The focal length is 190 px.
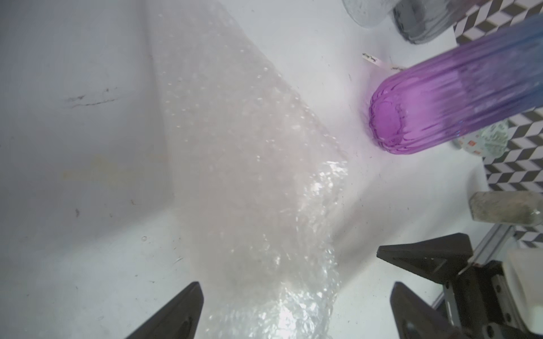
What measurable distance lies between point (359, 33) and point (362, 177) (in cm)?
19.8

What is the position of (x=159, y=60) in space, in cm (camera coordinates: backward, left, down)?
(-16.6, 10.5, -9.4)

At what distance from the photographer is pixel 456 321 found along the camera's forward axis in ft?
0.568

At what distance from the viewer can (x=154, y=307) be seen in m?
0.161

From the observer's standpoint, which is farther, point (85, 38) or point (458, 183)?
point (458, 183)

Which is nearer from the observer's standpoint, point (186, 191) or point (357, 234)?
point (186, 191)

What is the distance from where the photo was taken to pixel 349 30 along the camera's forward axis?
0.269m

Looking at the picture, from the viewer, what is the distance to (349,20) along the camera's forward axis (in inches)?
10.64

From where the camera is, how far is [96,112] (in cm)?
14.7

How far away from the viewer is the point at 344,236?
0.837 feet

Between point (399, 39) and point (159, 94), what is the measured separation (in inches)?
14.60

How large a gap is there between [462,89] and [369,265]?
0.755 feet

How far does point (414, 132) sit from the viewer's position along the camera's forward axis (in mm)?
240

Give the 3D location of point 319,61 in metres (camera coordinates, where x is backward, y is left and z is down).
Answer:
(-0.244, -0.052, -0.138)

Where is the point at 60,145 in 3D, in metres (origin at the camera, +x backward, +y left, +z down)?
(-0.137, 0.159, -0.020)

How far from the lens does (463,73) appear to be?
0.200 m

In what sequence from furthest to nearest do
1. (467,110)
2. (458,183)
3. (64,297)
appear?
(458,183)
(467,110)
(64,297)

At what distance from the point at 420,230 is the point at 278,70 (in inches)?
13.14

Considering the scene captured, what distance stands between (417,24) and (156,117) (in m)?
0.396

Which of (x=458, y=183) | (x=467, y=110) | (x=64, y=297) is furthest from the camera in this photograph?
(x=458, y=183)

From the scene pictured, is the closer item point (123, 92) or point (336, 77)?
point (123, 92)

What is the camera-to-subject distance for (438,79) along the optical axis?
21.2 centimetres

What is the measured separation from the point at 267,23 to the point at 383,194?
0.876ft
